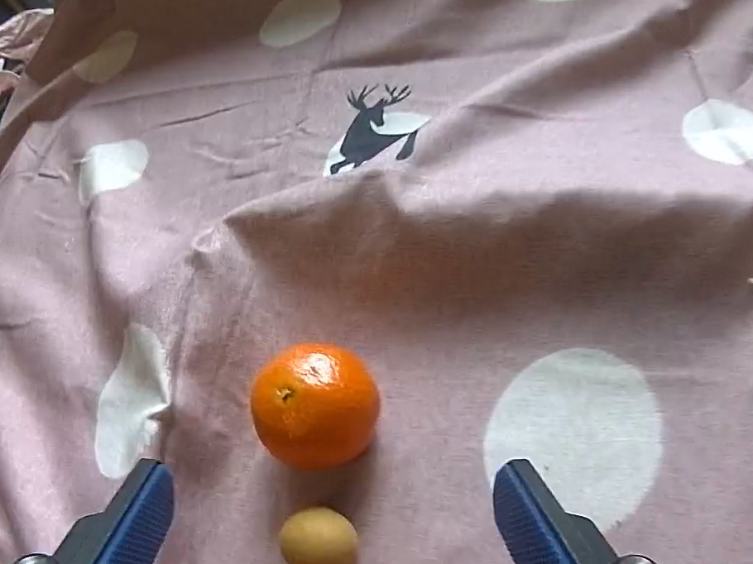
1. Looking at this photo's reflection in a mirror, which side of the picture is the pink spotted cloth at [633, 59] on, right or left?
left
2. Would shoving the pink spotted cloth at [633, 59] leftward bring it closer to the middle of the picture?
yes
